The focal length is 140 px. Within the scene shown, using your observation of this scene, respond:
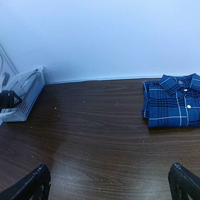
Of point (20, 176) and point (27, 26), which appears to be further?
point (27, 26)

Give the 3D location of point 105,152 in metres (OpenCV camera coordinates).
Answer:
(0.014, 0.156, 0.399)

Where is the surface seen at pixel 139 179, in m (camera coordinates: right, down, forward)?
(0.100, 0.204, 0.315)

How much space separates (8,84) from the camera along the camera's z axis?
737 mm

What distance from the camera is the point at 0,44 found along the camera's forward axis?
678 mm

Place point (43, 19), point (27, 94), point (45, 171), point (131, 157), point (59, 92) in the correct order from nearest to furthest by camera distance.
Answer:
point (45, 171), point (131, 157), point (43, 19), point (27, 94), point (59, 92)

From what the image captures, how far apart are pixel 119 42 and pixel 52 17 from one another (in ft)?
1.025

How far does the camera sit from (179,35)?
43.1 centimetres

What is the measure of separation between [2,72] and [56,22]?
497 millimetres

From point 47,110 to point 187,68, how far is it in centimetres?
65.2

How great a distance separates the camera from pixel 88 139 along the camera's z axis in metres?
0.449

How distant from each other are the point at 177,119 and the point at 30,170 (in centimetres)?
51.0

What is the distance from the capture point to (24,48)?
0.676 metres

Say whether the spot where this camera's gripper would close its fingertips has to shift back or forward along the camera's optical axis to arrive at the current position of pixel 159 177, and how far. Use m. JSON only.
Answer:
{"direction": "forward", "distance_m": 0.207}

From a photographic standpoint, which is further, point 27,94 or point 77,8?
point 27,94

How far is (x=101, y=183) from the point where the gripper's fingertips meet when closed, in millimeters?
297

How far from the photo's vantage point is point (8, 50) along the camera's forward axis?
27.92 inches

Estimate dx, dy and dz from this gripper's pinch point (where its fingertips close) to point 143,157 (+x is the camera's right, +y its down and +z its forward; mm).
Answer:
(111, 104, 262)

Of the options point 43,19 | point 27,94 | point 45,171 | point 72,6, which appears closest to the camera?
point 45,171

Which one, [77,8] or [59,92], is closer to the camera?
[77,8]

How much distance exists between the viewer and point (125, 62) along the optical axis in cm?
59.2

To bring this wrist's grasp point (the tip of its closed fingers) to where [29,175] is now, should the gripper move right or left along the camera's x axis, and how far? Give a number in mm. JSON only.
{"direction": "left", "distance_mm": 53}

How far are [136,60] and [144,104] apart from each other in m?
0.213

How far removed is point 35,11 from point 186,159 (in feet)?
2.585

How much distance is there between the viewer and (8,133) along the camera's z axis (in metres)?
0.586

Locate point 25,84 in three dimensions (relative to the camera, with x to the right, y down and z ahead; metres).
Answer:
(-0.330, -0.066, 0.567)

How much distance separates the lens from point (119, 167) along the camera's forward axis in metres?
0.355
